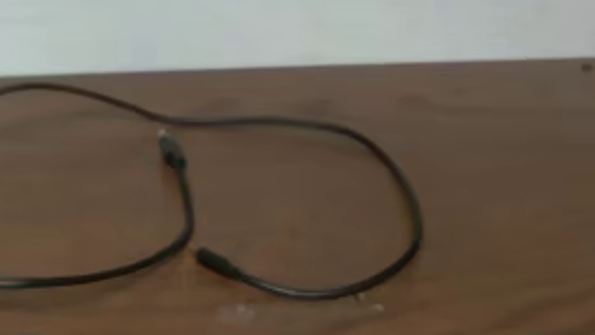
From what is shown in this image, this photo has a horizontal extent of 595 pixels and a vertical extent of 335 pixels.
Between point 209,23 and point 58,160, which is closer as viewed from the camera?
point 58,160

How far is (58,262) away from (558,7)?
0.467 metres

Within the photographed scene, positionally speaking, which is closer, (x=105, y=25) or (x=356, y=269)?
(x=356, y=269)

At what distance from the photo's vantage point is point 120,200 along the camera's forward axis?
1.433 ft

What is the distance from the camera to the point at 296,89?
584mm

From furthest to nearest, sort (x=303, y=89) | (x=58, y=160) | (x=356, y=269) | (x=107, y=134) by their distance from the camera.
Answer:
1. (x=303, y=89)
2. (x=107, y=134)
3. (x=58, y=160)
4. (x=356, y=269)

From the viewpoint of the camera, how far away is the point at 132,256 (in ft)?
1.284

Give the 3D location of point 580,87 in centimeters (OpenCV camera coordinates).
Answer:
(22.0, -6.3, 60.2)

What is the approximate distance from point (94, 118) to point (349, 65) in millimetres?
227

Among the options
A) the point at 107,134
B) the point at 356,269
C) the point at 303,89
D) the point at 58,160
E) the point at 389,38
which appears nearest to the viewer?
the point at 356,269

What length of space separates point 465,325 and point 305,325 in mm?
77

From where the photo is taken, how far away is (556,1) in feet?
2.074

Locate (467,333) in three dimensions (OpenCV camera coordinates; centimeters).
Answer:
(7.9, 7.9, 35.3)

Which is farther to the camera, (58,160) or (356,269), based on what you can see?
(58,160)

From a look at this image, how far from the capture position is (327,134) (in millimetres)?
522

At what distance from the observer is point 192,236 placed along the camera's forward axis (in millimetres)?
410

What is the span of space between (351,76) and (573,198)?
0.699 feet

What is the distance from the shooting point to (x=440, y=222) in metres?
0.434

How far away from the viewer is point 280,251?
40.2cm

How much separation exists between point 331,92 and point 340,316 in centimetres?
25.9

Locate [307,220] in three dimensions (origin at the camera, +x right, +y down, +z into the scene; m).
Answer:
(0.004, 0.031, 0.430)

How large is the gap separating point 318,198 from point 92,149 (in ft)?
0.537

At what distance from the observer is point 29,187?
1.459 feet
